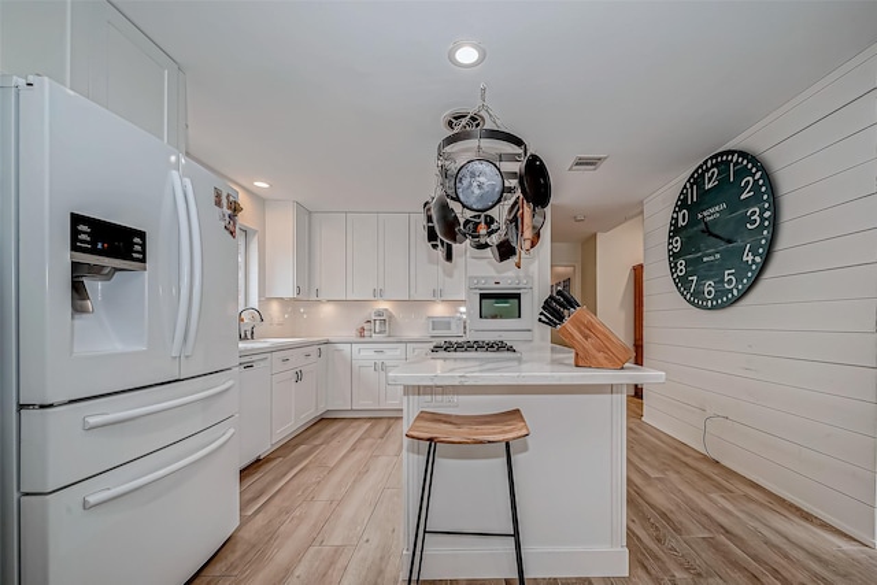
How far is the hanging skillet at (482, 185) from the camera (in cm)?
169.8
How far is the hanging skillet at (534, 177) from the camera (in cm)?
175.1
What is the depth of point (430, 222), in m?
2.695
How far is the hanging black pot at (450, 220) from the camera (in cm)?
227.3
